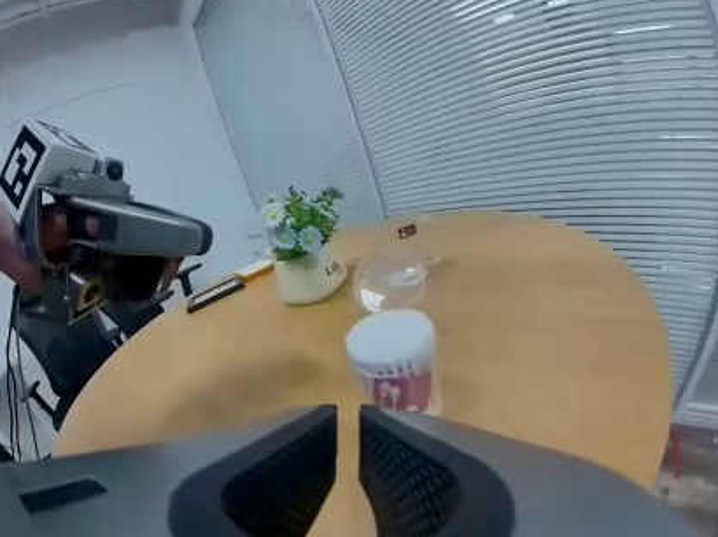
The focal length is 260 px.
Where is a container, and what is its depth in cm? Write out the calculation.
Location: (393, 357)
Edge pixels: (351, 361), (435, 361)
Size in pixels = 435 - 351 = 84 px
True size: about 5.0 cm
Distance = focal length * true size / size in pixels = 260 * 5.0 / 84 = 15.5 cm
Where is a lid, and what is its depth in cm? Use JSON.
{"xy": [393, 285], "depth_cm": 39.7}
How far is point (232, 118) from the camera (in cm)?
147.5
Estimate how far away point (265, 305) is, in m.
0.487
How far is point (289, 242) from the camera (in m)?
0.358
